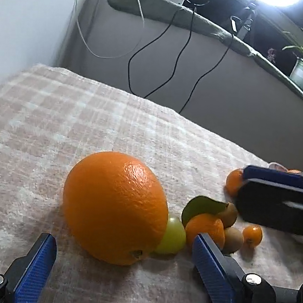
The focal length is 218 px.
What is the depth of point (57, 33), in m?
0.38
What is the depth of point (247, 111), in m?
0.60
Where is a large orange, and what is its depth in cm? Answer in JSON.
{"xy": [114, 206], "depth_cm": 11.0}
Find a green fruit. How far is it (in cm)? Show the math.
Position in the image: (170, 235)
Opposite edges: (166, 254), (181, 221)
Apparent size = √((181 - 166)² + (254 - 221)²) = 36 px
Actual size ≈ 2.7 cm
Depth = focal length × actual size / apparent size = 218 × 2.7 / 36 = 16.4 cm
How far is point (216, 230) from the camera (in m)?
0.16
